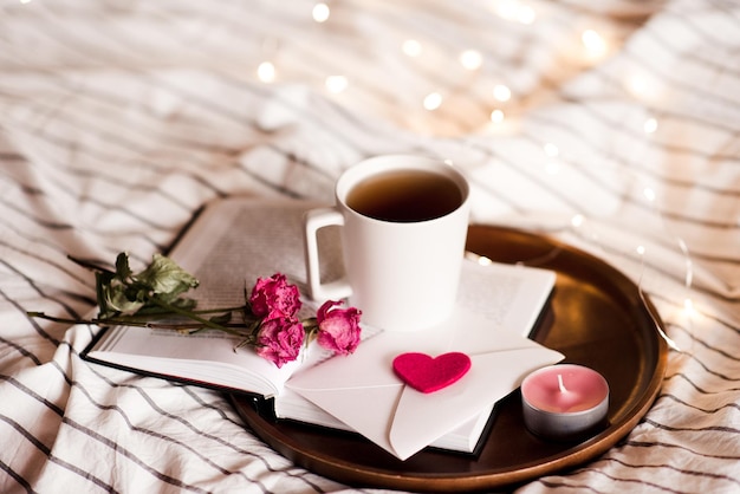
(1) How far away does the white envelope sit from the point where this was shot (mm)? Format: JSON
Solution: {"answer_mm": 684}
(2) How far away does the red felt heart sit from the point where this was shot (mm)? Format: JSON
Solution: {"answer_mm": 703}
(3) How far away does the dark tea in mug at pixel <406, 196> sit from the point where this was shot (mm)? Format: JSON
Solution: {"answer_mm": 746}
(4) How far away does the open book sit from the point where this was shot (mm)? Format: JSON
Solution: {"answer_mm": 804}
(5) How far away does the white ceramic mug at pixel <394, 244> sit from the point where this was shot (mm)? Format: JSON
Solution: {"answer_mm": 704}
(6) How far away does the mug handle sit from the point where this was shot (mm)? Format: JSON
Solution: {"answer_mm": 735}
